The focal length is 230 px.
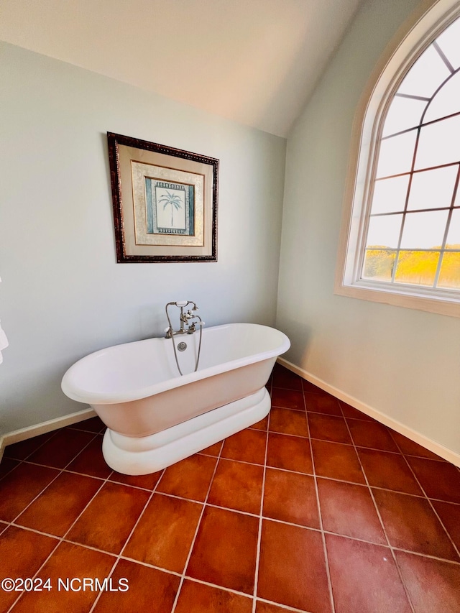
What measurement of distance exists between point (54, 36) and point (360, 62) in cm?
185

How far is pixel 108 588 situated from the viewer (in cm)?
85

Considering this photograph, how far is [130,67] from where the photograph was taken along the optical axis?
143 centimetres

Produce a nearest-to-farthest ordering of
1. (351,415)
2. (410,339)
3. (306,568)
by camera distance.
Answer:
(306,568), (410,339), (351,415)

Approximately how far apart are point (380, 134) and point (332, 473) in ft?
7.34

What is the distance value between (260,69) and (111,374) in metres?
2.35

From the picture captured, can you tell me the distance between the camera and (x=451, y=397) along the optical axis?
1.40 meters

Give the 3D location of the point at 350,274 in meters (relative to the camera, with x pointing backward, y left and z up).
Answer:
(-1.90, -0.98, 0.26)

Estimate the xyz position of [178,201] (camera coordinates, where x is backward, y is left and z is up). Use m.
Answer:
(-1.78, 0.39, 0.80)

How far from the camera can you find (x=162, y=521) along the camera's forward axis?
1.07 m

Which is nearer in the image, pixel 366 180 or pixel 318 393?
pixel 366 180

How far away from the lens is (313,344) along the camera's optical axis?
86.8 inches

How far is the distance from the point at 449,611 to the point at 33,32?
305 centimetres

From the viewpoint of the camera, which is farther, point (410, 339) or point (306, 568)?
point (410, 339)

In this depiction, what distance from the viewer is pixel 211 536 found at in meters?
1.02

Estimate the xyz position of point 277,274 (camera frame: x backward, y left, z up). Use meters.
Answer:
(-2.49, -0.50, 0.34)

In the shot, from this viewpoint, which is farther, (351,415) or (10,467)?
(351,415)

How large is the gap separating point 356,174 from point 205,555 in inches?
92.3

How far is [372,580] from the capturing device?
0.89 meters

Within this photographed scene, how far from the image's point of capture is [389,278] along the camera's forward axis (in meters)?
1.72

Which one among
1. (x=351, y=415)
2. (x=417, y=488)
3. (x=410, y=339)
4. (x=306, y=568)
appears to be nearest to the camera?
(x=306, y=568)

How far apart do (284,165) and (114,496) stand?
2.77m

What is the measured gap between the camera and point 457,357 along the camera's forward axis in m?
1.36
